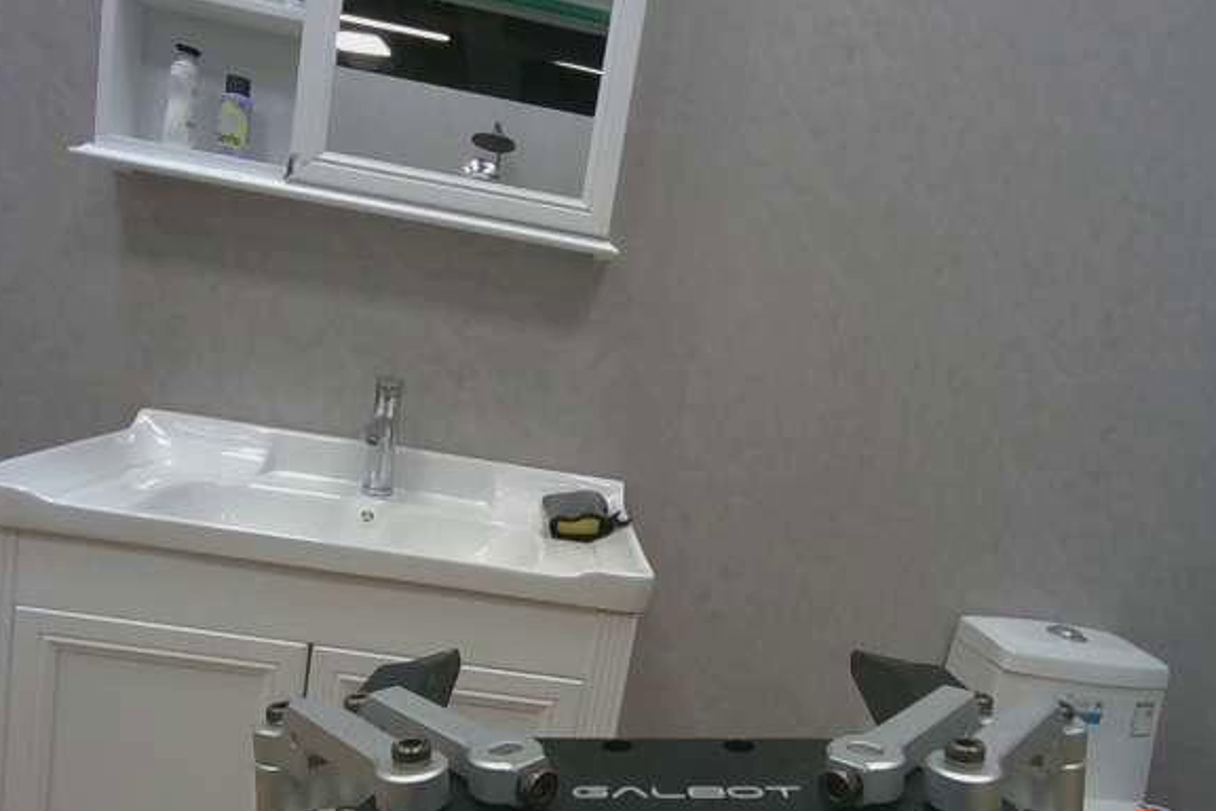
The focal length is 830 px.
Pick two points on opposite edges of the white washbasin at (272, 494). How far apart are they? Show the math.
True size ≈ 79.3 cm
Endpoints: (10, 459), (638, 544)
Size in the image = √((638 − 10)² + (544 − 459)²) = 634 px
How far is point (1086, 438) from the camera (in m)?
1.498
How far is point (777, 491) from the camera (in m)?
1.463
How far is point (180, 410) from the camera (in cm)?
134.0
